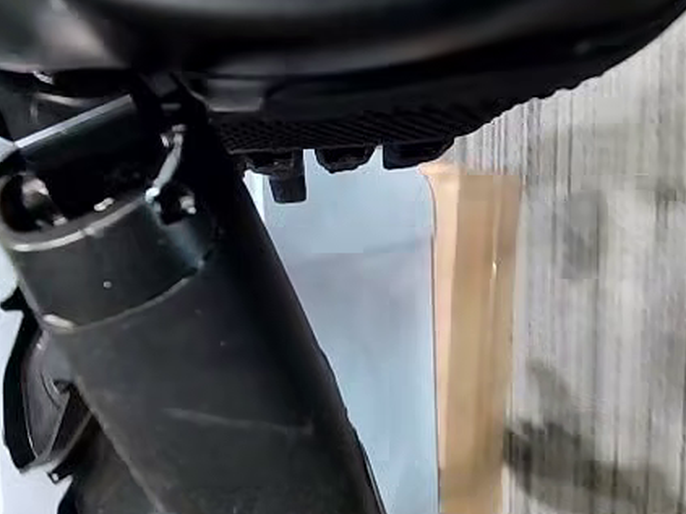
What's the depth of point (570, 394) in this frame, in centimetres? About 61.6 centimeters.
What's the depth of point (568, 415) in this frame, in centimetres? About 61.8 centimeters.
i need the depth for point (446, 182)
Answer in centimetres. About 56.7 centimeters.
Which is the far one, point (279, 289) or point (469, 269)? Point (469, 269).
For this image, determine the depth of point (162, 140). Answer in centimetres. About 6.0 centimeters.
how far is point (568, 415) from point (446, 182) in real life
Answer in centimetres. About 31.5 centimeters.
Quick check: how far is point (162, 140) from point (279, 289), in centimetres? About 2.8 centimeters.
